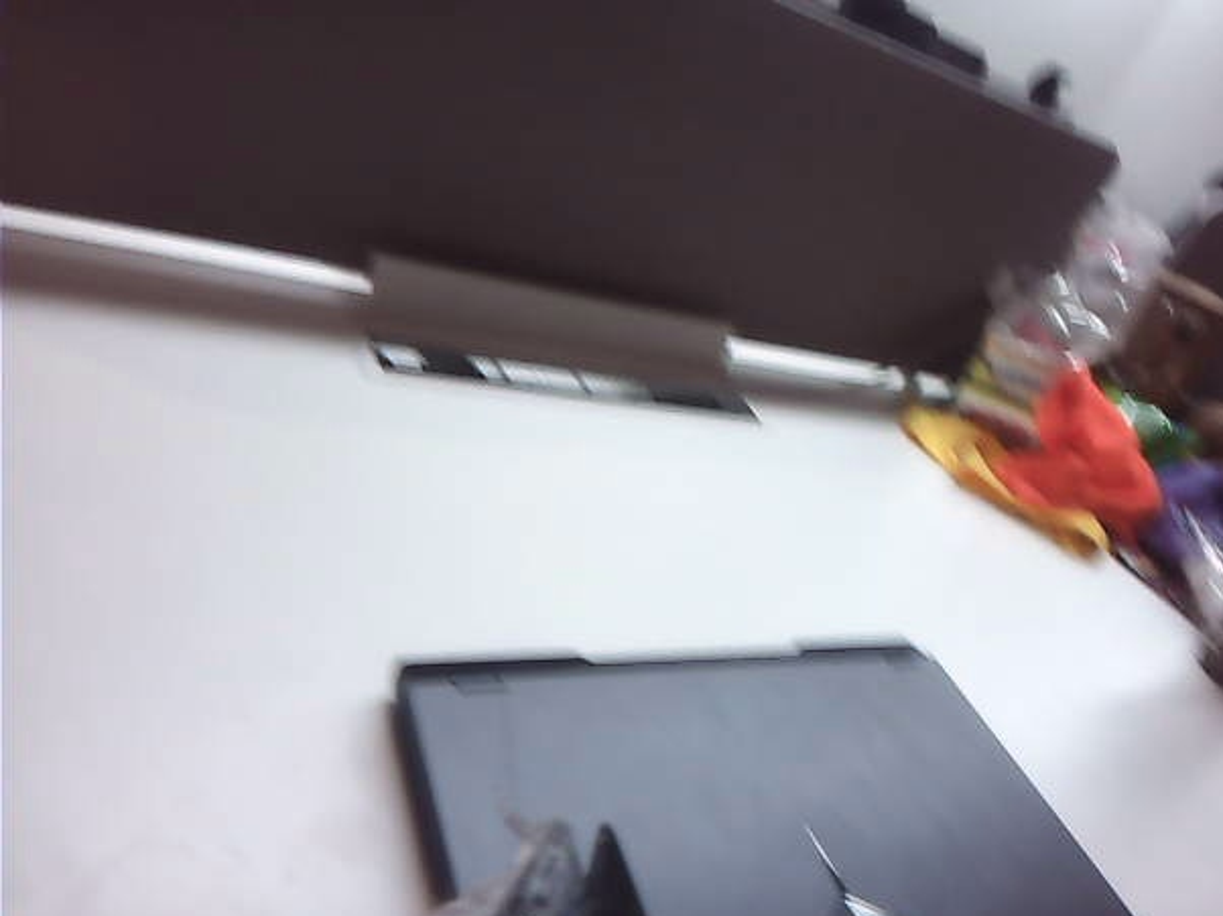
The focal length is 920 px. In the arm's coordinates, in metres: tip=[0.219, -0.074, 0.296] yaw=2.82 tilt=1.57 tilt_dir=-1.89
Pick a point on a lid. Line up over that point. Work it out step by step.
Lid: at (815, 791)
Going straight down, the gripper lands: below the image
Gap right in the image ≈ 0.176 m
Gap up in the image ≈ 0.288 m
Image right, in the arm's axes = (cos(yaw), sin(yaw)) = (cos(2.82), sin(2.82)) = (-0.949, 0.316)
Image up, in the arm's axes = (-sin(yaw), cos(yaw)) = (-0.316, -0.949)
Move = gap right × image right + gap up × image up = 0.176 × (-0.949, 0.316) + 0.288 × (-0.316, -0.949) = (-0.258, -0.218) m
Target = tip + move = (0.219, -0.074) + (-0.258, -0.218) = (-0.039, -0.292) m
Length of the move = √((-0.258)² + (-0.218)²) = 0.338 m
Lined up already (within 0.02 m)? 0.338 ≥ 0.02, so no
